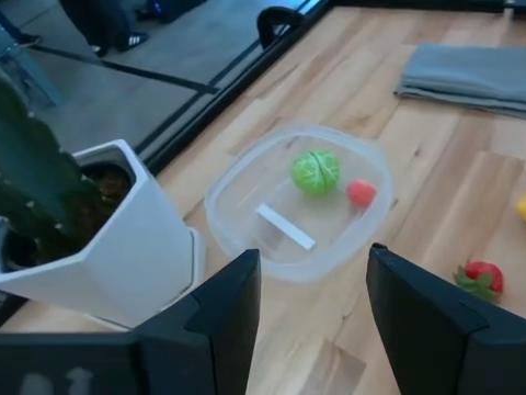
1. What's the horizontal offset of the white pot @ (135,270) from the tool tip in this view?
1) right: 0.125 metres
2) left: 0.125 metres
2
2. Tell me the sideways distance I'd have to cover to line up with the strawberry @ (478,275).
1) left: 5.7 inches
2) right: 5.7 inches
2
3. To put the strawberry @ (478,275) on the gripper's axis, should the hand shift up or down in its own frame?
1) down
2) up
1
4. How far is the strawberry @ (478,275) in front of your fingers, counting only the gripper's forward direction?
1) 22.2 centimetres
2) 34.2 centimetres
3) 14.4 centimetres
3
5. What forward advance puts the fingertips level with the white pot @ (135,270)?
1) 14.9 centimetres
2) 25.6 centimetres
1
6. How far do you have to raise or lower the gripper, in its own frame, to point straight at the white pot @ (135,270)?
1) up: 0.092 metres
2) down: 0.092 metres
2
